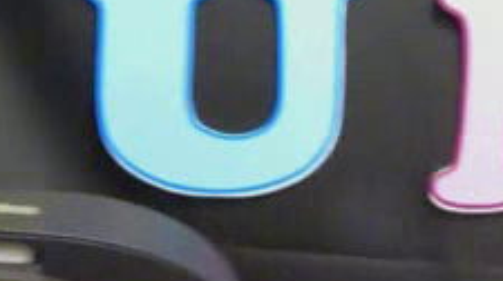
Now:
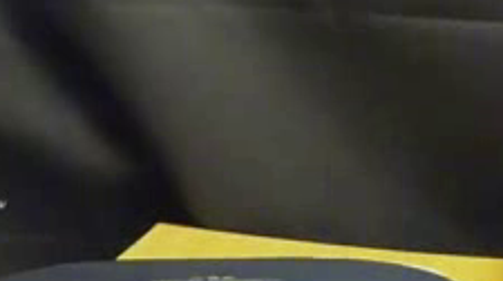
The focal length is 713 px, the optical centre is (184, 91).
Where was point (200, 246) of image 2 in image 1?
out of view
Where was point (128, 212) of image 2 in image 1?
out of view
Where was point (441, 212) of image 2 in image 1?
out of view
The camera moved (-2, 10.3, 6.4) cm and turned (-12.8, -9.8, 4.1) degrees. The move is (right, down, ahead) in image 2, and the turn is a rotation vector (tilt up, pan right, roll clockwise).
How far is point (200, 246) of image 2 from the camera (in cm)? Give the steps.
Same point in image 1: out of view, so can't triangulate
Depth by eye ≈ 82.0 cm
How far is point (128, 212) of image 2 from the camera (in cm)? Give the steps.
Same point in image 1: out of view, so can't triangulate
Depth by eye ≈ 89.2 cm
